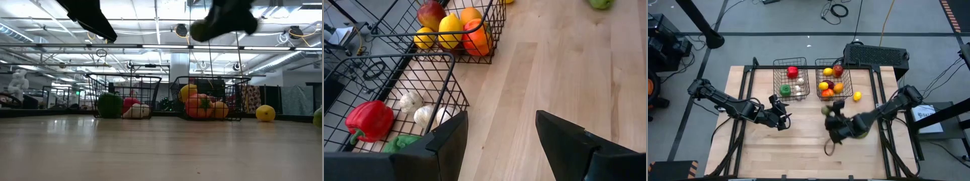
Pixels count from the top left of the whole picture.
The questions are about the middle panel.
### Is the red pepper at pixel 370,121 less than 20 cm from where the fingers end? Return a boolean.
false

